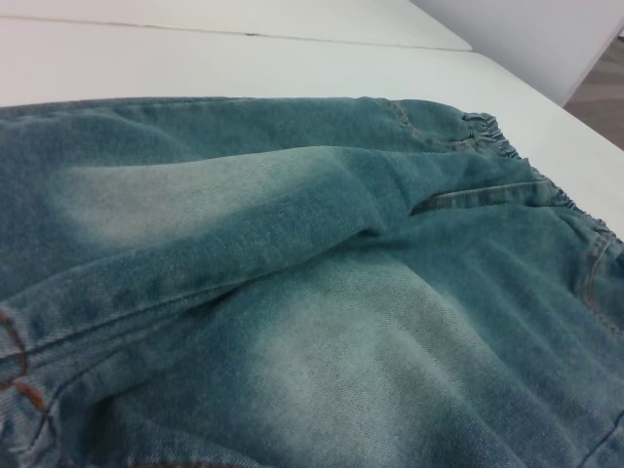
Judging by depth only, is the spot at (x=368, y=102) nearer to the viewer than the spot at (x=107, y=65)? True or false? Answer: False
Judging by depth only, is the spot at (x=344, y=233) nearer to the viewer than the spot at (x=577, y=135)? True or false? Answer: True
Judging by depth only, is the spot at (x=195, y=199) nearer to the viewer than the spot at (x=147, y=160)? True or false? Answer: True
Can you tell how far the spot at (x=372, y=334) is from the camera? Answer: Approximately 29.3 cm
